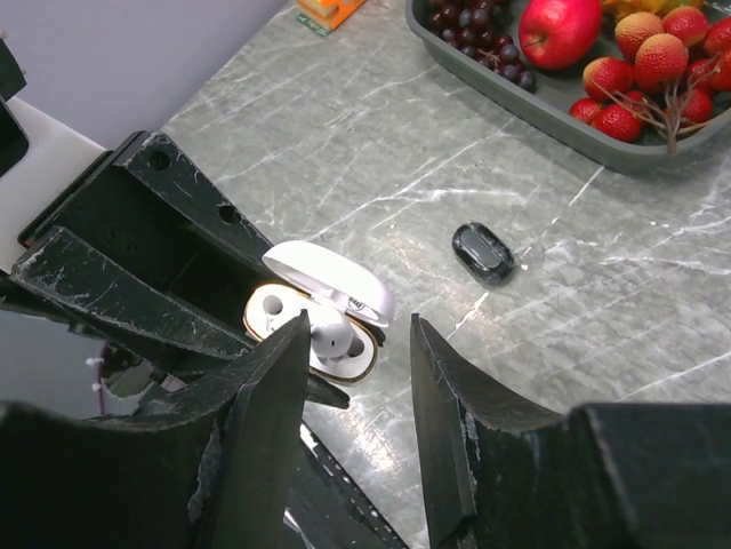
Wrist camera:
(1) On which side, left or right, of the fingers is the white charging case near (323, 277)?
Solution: left
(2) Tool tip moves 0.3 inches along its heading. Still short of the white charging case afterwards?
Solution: yes
